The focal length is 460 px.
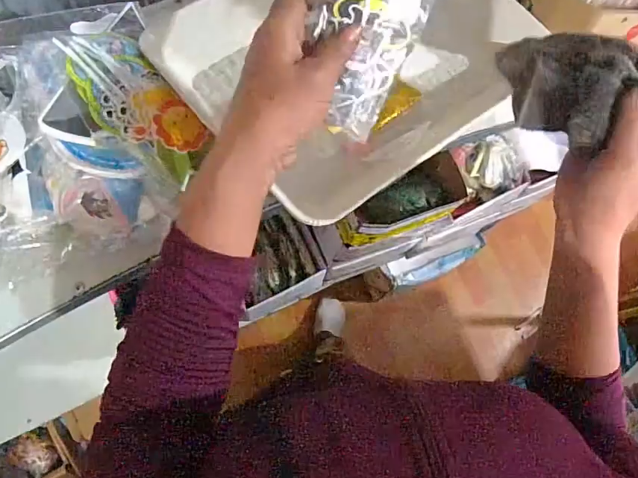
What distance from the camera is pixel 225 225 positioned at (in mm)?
267

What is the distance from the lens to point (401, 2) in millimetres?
280

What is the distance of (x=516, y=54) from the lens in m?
0.304

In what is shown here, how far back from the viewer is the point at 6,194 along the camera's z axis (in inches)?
11.47

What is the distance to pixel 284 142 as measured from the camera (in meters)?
0.262

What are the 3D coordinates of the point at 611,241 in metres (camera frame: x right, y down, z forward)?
(0.198, -0.006, 0.267)

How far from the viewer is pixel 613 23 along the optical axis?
1.248ft

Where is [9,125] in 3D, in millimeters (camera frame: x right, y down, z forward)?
(-236, -98, 287)

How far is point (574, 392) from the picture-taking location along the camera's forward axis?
12.31 inches

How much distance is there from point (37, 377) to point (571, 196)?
35.22 inches

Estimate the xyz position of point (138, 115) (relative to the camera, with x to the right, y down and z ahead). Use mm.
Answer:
(-137, -99, 326)

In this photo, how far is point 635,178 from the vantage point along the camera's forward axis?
9.52 inches

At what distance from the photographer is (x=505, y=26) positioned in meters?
0.456
